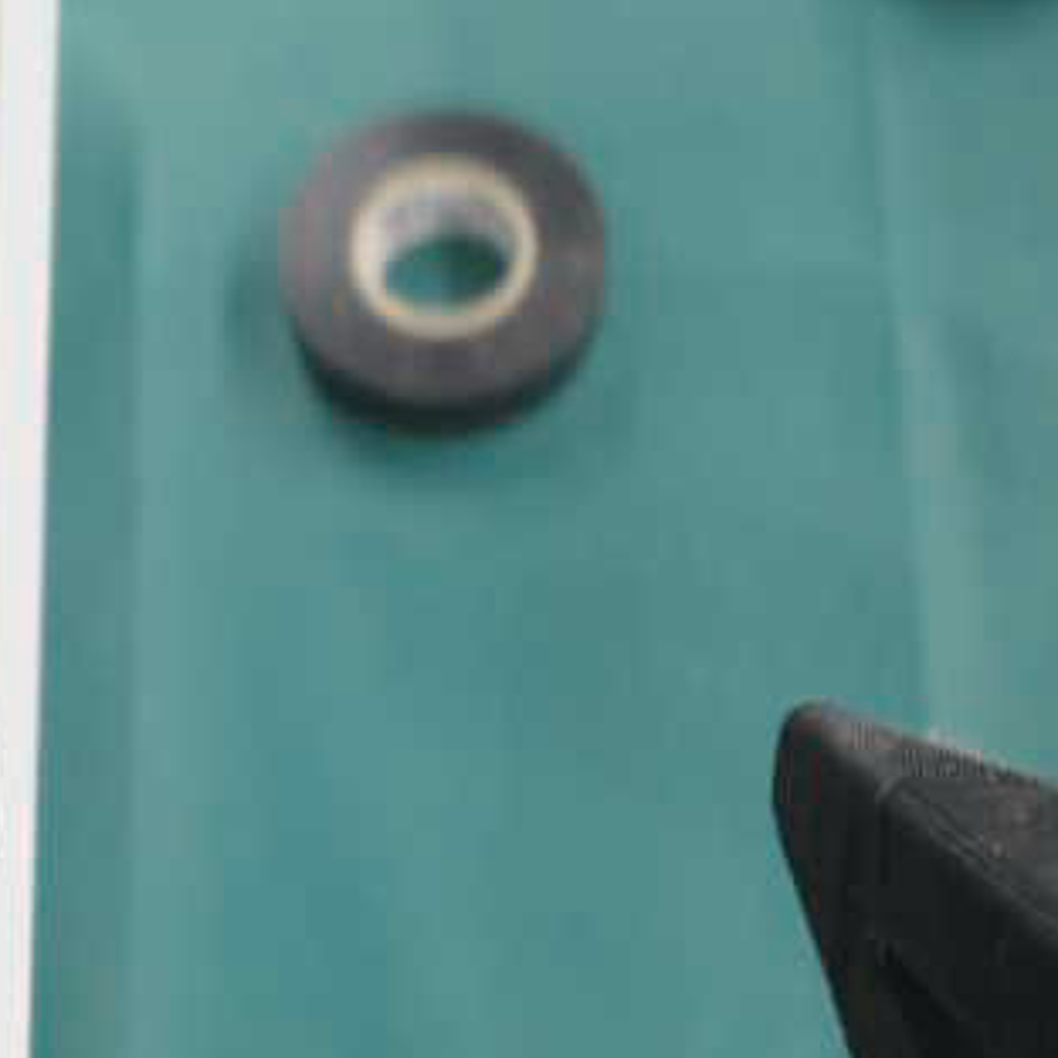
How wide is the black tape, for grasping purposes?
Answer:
6.5 cm
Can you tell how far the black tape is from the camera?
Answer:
42.9 cm
